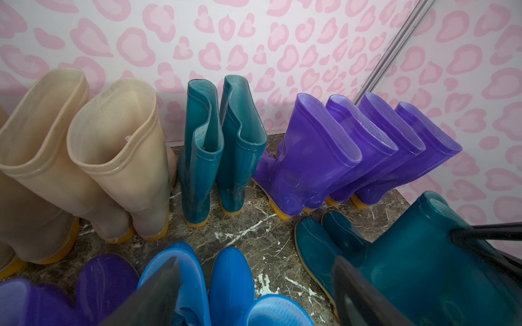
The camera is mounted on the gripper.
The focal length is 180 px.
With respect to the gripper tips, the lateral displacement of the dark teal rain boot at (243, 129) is 1.6 cm to the left.
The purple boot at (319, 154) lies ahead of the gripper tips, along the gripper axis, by 22.5 cm.
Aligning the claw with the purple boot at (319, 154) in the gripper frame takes 11.2 cm to the right and 4.3 cm down.
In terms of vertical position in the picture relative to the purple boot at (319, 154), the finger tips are further down.
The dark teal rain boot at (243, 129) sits 25.7 cm from the camera.
